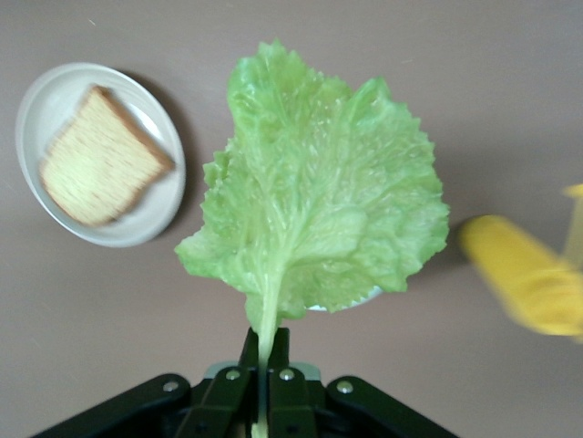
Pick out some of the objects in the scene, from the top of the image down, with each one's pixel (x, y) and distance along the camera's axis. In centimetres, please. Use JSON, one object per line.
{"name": "white plate", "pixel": [55, 96], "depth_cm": 38.5}
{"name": "bread slice", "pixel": [101, 164], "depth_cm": 39.2}
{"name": "yellow bottle", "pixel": [539, 289], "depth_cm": 23.1}

